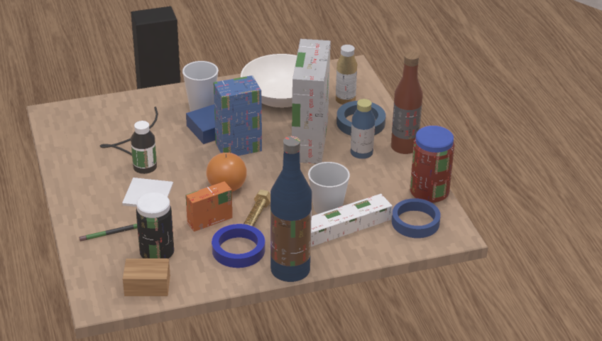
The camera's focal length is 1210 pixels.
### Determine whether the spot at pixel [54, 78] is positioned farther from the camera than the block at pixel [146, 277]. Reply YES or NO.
YES

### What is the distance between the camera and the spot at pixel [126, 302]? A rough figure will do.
2.2 meters

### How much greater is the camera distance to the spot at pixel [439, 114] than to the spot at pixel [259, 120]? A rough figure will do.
1.8 meters

